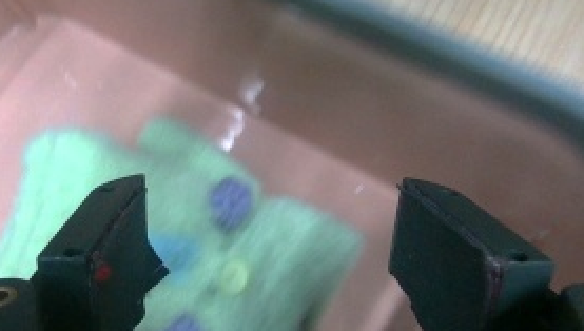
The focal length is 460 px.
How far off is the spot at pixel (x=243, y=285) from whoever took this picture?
It's 141mm away.
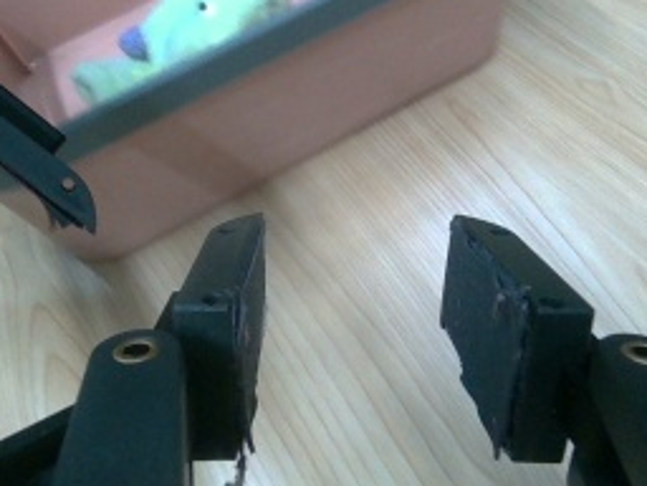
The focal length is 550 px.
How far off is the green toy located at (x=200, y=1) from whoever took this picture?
It's 268mm away.
